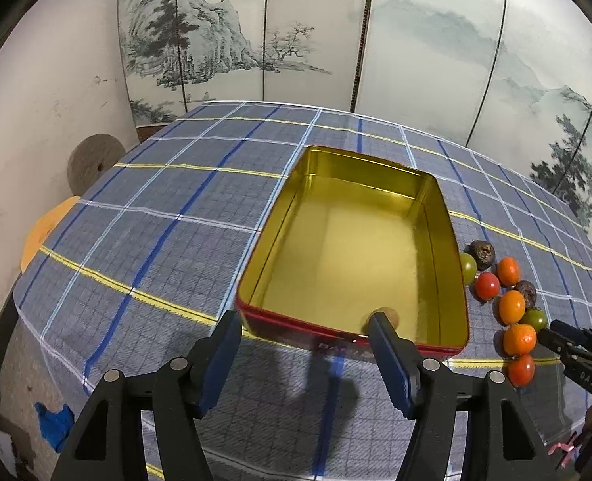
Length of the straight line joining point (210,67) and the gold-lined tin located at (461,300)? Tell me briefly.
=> Around 137.7 cm.
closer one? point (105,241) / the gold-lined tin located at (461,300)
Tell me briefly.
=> Closer: the gold-lined tin located at (461,300)
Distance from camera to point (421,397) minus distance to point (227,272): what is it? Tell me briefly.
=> Roughly -16.7 cm.
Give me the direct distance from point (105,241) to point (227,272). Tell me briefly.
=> Best guess: 18.2 cm.
